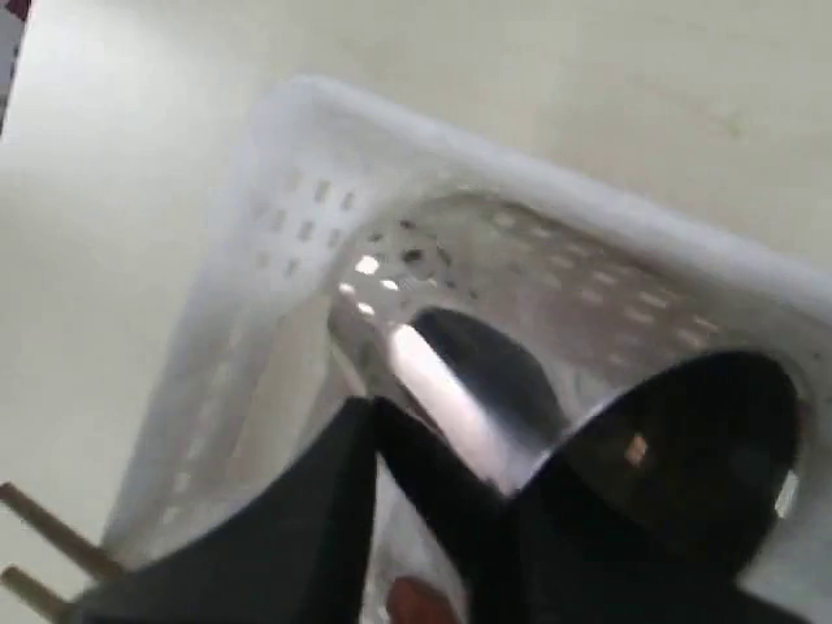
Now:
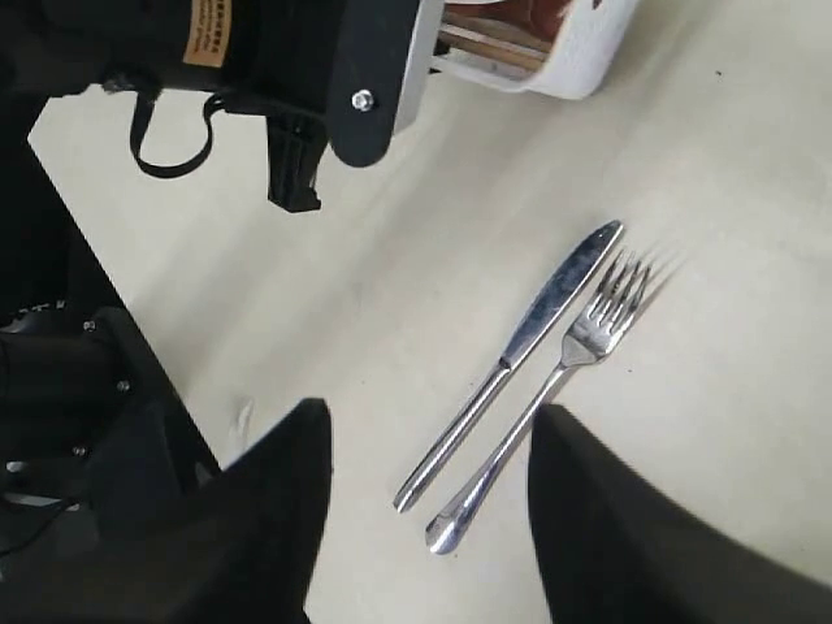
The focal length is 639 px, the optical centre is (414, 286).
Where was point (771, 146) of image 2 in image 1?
out of view
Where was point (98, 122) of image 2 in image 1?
out of view
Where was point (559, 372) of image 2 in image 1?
out of view
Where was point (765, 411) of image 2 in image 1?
out of view
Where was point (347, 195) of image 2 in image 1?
out of view
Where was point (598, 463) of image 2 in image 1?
on the gripper
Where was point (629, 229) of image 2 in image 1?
out of view
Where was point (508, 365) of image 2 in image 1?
out of view
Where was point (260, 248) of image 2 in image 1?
out of view
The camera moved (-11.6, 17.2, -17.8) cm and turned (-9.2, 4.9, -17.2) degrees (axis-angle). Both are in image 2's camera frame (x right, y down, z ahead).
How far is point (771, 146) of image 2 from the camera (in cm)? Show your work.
In image 1: out of view, so can't triangulate
Depth by eye ≈ 31.3 cm
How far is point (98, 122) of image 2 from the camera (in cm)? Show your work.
In image 1: out of view, so can't triangulate
Depth by eye ≈ 63.5 cm
